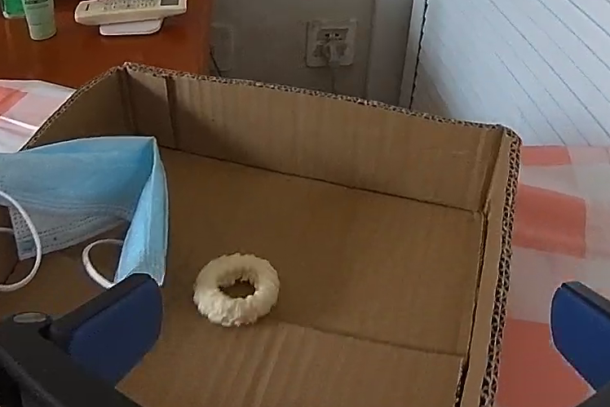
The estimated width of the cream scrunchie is 4.1 cm.
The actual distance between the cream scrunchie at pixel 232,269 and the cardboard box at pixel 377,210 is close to 10.3 cm.
